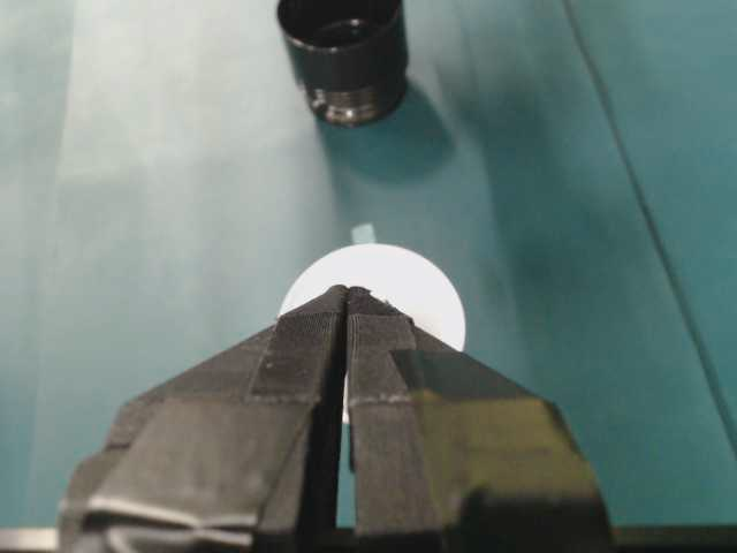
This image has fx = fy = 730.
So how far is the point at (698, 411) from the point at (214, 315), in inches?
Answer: Just about 9.8 in.
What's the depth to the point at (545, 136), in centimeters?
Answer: The camera is 42.3 cm from the point at (545, 136).
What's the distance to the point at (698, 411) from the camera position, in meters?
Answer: Looks like 0.335 m.
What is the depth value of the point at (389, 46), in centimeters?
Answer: The depth is 40.0 cm.
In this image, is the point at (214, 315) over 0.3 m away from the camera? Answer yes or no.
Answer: yes
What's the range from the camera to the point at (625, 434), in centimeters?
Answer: About 33.4 cm from the camera.
